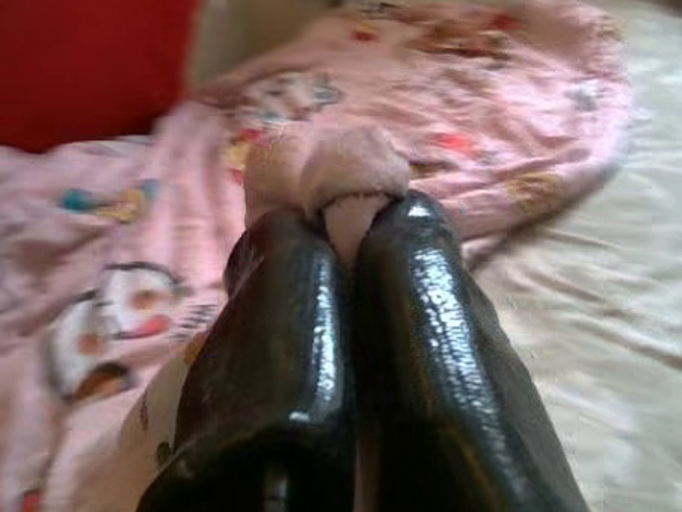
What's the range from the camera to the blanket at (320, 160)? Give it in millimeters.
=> It's about 89 millimeters away.
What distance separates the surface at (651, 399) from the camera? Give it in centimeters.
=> Approximately 51.9 centimeters.
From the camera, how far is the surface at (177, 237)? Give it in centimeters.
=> I'd estimate 67.3 centimeters.
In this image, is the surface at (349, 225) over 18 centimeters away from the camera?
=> No.
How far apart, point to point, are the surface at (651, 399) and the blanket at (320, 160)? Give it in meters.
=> Best guess: 0.520 meters.
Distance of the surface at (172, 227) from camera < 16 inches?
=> No.
